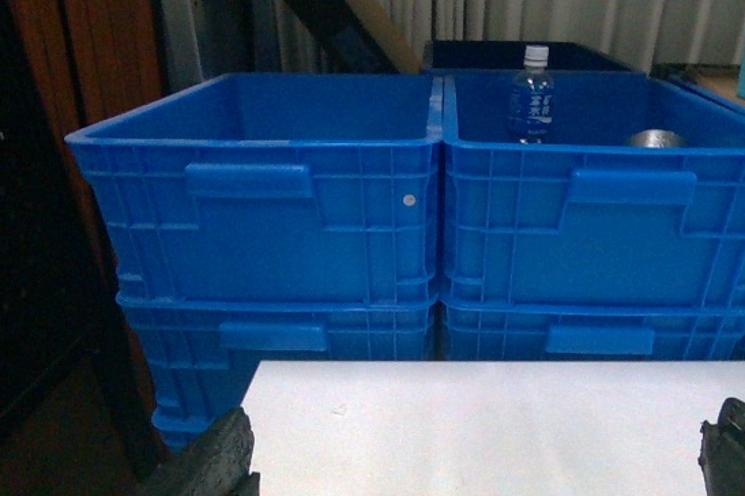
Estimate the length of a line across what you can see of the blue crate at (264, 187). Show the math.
Actual size ≈ 29.3 cm
Opposite edges: (92, 185), (435, 189)
Size in the image = √((435 - 92)² + (189 - 185)²) = 343 px
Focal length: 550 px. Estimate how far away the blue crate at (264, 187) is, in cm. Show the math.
Distance = focal length × actual size / size in the image = 550 × 29.3 / 343 = 47.0 cm
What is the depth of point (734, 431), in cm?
9.2
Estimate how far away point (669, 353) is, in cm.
55.5
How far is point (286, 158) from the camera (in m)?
0.444
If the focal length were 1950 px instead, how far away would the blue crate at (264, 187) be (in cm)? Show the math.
Distance = focal length × actual size / size in the image = 1950 × 29.3 / 343 = 166.6 cm
